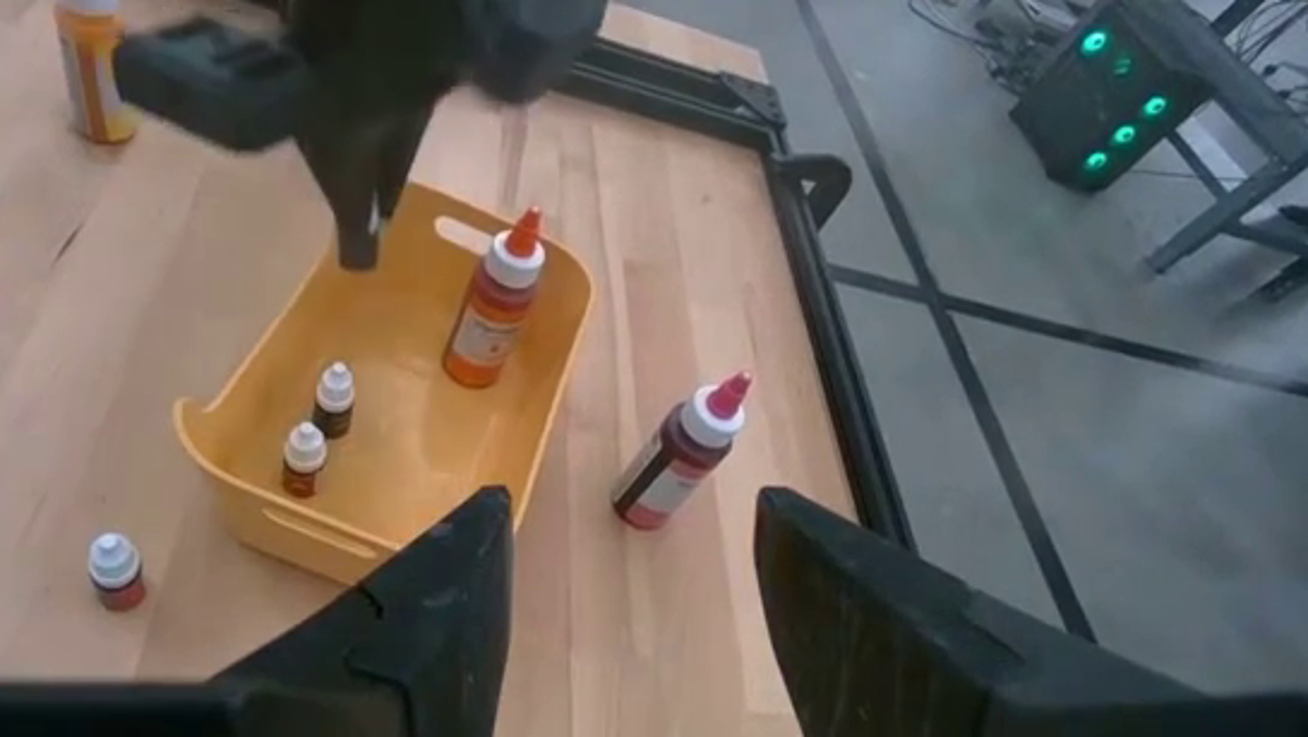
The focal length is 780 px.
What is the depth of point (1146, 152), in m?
3.027
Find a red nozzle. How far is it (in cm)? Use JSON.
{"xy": [730, 392], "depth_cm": 36.2}
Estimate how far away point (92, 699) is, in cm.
3.7
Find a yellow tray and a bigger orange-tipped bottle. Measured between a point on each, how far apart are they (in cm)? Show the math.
Yellow tray: pixel (442, 440), depth ~ 42.0 cm
Bigger orange-tipped bottle: pixel (502, 291), depth ~ 39.1 cm
Offset across the image ~ 8.3 cm
Depth offset = 42.0 - 39.1 = 2.9 cm
Straight-line distance = sqrt(offset across the image**2 + depth offset**2) = sqrt(8.3**2 + 2.9**2) = 8.8 cm
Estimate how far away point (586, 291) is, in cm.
41.4
